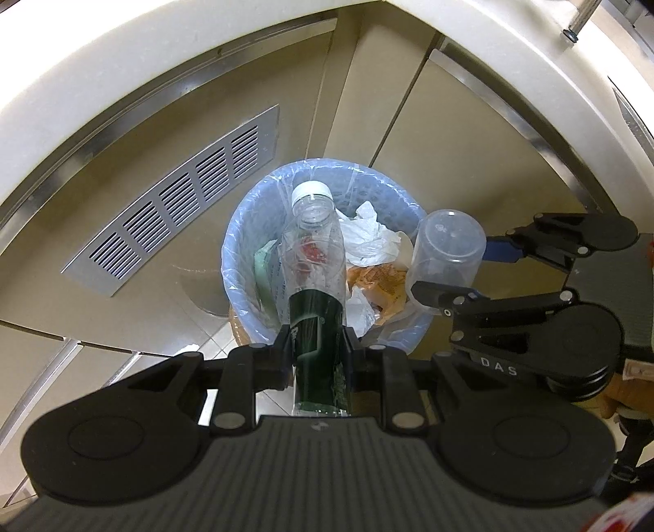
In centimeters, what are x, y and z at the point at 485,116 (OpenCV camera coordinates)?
(15.3, -13.3, 22.7)

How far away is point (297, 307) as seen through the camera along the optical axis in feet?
0.462

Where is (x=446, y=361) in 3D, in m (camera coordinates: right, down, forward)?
(0.040, 0.032, 0.086)

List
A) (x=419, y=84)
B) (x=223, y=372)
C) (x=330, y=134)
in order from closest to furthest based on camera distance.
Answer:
1. (x=223, y=372)
2. (x=419, y=84)
3. (x=330, y=134)

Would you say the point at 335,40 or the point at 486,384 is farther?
the point at 335,40

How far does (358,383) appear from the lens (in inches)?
3.87

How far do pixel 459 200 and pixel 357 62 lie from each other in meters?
0.206

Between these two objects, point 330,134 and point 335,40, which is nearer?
point 335,40

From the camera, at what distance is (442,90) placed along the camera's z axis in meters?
0.243

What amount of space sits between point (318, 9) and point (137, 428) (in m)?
0.227

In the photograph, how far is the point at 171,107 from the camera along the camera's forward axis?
0.551 feet

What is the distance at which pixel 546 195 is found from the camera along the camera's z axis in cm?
22.9

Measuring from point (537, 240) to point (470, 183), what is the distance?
0.162 metres

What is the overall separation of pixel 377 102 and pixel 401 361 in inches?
12.94

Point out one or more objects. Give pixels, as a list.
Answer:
- lined waste basket [241, 262]
- empty clear plastic water bottle [315, 262]

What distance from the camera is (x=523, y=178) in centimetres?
24.0

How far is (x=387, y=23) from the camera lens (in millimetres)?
220

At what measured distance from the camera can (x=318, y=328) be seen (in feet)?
0.436
